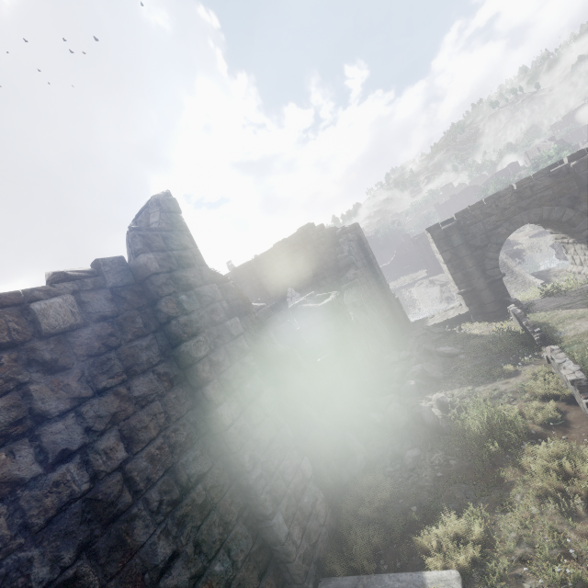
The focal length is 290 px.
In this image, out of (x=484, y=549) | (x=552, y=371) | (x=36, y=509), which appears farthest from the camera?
(x=552, y=371)

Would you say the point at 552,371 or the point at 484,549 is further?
the point at 552,371

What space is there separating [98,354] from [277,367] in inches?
137

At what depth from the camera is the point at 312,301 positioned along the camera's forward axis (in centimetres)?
1045

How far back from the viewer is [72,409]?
315cm

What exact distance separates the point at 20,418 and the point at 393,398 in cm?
760

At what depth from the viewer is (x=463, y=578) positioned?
147 inches

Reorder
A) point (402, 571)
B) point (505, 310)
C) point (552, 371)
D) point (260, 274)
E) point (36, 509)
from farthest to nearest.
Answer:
1. point (260, 274)
2. point (505, 310)
3. point (552, 371)
4. point (402, 571)
5. point (36, 509)

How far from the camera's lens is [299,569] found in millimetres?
4262

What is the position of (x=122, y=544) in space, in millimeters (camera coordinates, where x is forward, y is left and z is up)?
(3049, 1777, -2596)

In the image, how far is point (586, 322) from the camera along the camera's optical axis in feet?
28.0

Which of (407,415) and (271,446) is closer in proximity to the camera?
(271,446)

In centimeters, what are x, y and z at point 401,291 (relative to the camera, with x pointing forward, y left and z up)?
(4416, -1608, 34)

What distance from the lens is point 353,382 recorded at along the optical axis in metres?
8.95

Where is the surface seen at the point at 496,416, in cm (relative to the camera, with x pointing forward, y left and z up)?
(565, -389, -236)

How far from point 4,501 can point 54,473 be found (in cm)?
37

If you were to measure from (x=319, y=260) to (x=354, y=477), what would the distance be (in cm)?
1460

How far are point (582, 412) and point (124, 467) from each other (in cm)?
766

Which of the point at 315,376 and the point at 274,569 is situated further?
the point at 315,376

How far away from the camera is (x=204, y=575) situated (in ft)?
11.6

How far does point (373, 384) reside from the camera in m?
9.54

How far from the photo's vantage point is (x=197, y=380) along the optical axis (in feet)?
14.2

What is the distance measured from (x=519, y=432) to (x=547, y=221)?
43.9ft
